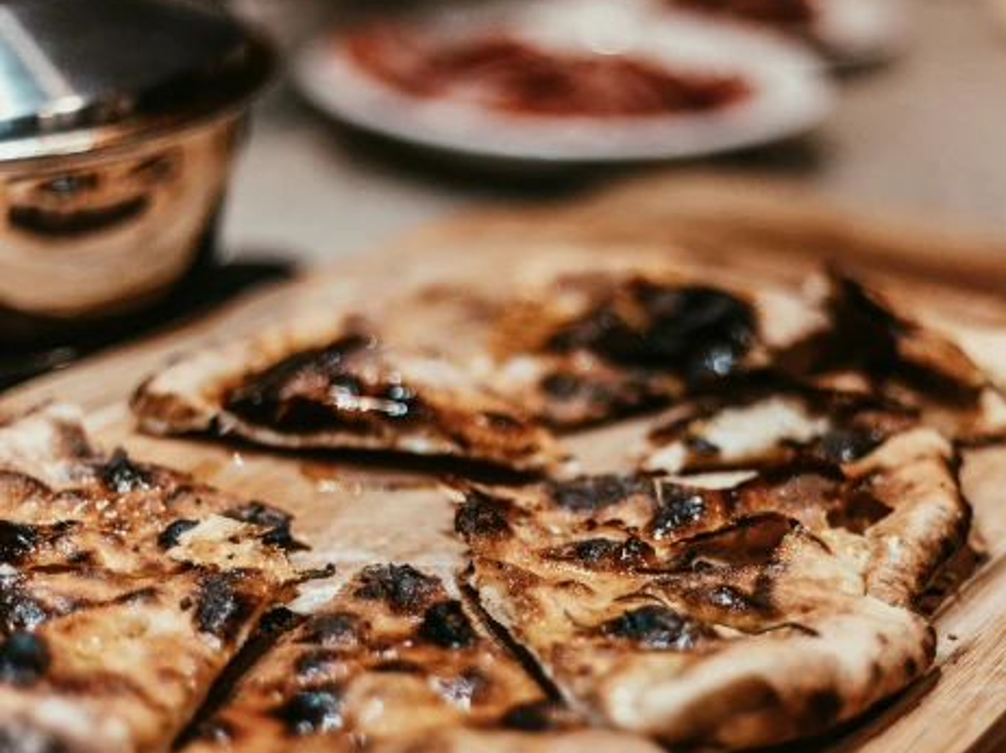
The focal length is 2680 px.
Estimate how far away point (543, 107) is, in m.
1.057
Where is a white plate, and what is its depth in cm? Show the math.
Location: (582, 136)
Edge pixels: (303, 88), (826, 88)
Span in the image = 826 − 303 = 523 px
Actual span ≈ 21.0 cm
Depth = focal length × actual span / span in the image = 2680 × 21.0 / 523 = 107.6 cm
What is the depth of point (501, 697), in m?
0.617
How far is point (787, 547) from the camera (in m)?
0.679
